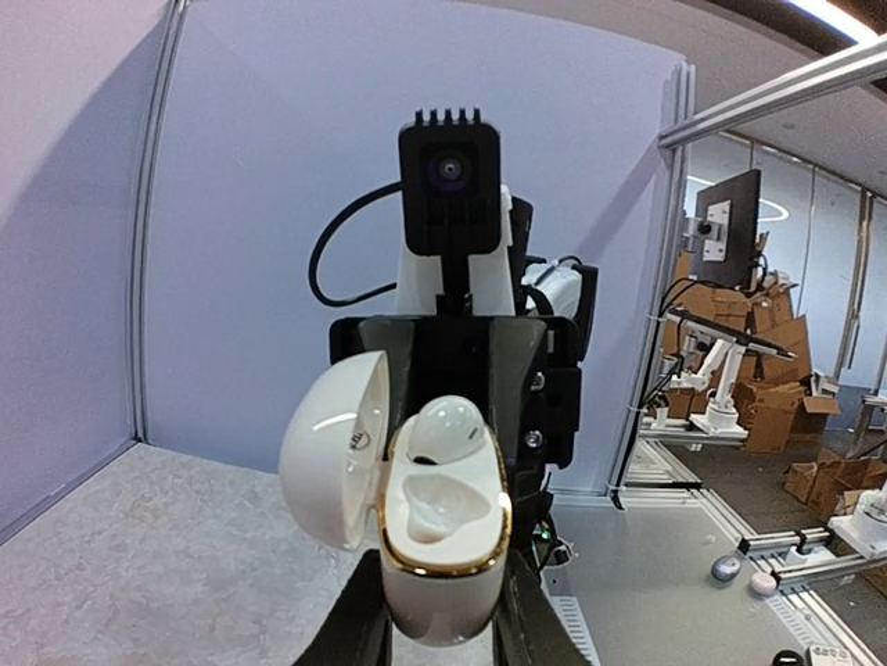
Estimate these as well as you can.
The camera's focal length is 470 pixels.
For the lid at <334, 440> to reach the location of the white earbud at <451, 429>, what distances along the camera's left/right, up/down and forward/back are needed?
Right by 0.8 in, up by 0.1 in, forward by 0.2 in.
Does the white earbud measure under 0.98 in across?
Yes.
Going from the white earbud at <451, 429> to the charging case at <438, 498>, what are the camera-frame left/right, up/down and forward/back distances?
Left by 0.1 in, down by 0.4 in, back by 0.5 in.
